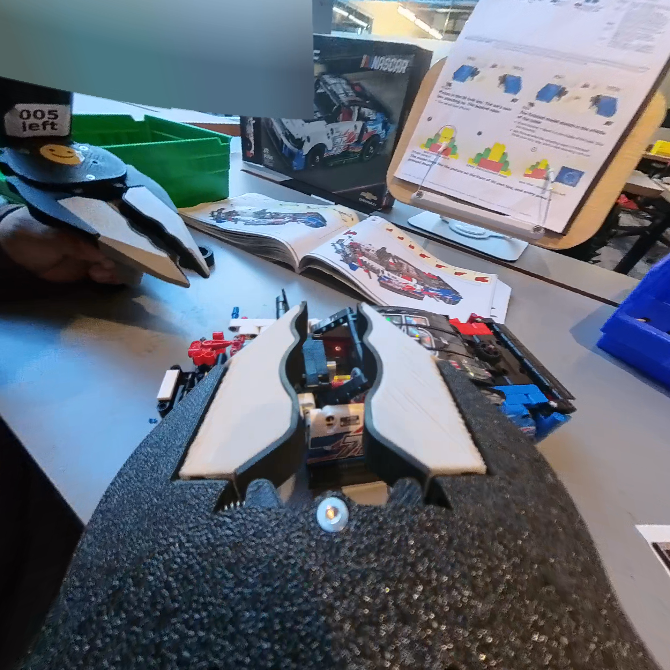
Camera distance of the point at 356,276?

0.350 m

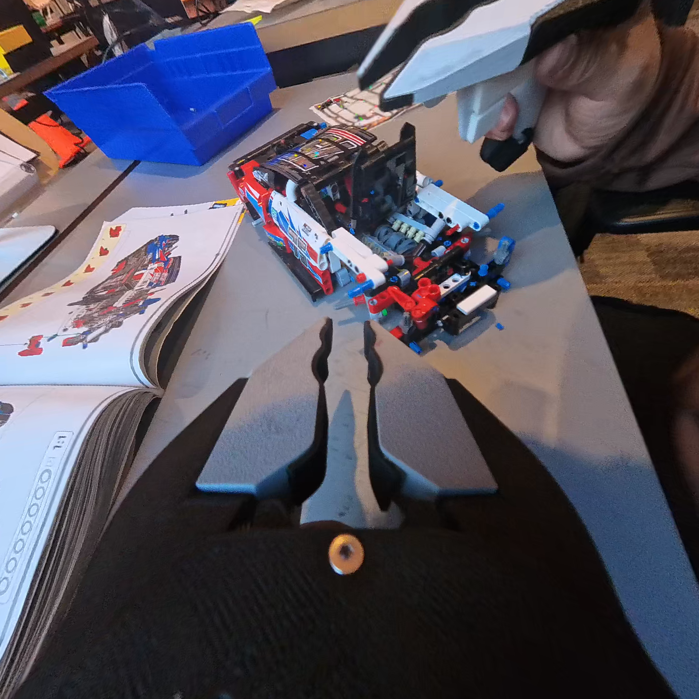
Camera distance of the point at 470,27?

0.126 m

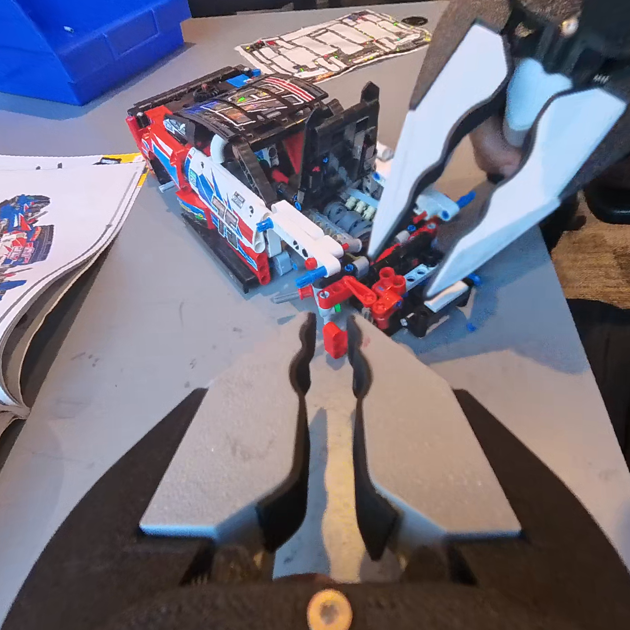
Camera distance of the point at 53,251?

0.280 m

